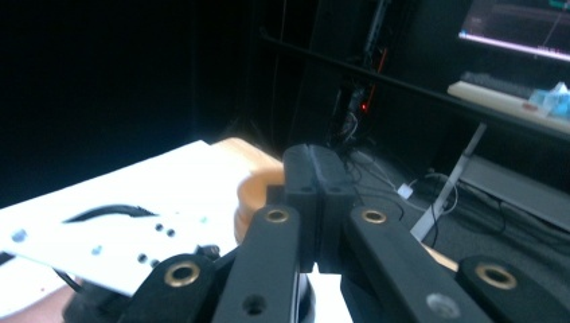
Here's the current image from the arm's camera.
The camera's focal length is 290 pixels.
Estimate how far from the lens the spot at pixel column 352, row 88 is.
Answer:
1.82 m
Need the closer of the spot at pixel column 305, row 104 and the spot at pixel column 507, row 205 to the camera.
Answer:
the spot at pixel column 305, row 104
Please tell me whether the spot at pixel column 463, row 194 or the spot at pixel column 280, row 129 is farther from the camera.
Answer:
the spot at pixel column 463, row 194
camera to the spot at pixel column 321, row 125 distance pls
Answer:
1.62 m
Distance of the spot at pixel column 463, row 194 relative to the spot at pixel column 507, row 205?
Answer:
0.26 m
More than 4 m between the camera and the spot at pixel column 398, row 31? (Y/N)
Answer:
N
